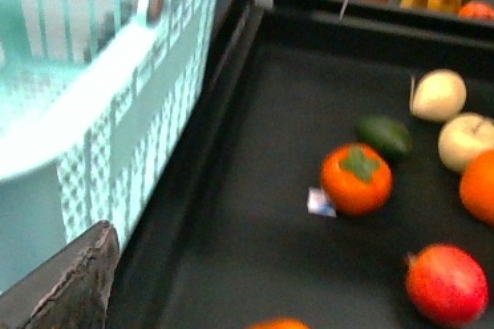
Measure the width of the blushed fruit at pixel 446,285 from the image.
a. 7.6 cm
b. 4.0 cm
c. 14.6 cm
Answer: a
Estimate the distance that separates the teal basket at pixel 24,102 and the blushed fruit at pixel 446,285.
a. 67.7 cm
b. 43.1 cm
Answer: b
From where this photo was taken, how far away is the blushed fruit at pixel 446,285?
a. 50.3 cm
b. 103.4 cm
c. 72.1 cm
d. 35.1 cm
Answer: a
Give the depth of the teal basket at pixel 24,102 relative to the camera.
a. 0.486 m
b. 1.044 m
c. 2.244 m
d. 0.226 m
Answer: a
